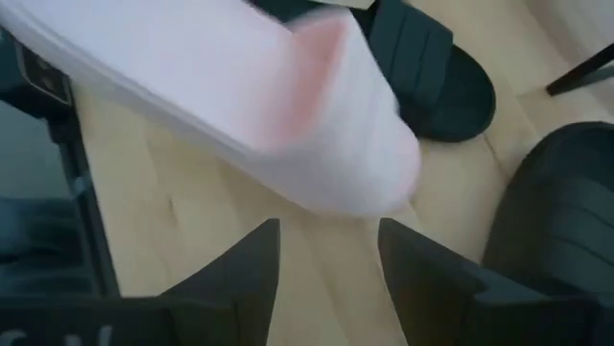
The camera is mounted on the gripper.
Q: Are the camera and point (526, 93) separated by more than 16cm? (yes/no)
A: Yes.
Q: What distance is point (452, 28) from the camera at, in cm?
A: Around 30.6cm.
Q: Give an estimate of the distance between point (88, 265) and point (290, 189). (Unit: cm)
A: Around 19.2cm.
Q: How far into the scene is point (198, 199), counting from the camera, in cm?
A: Around 26.1cm.
Q: In the actual world, point (273, 194) is how far from point (370, 329), in cm?
A: Around 13.0cm.
Q: Does point (290, 189) sit beyond the 8cm mark from the camera? (yes/no)
A: Yes.
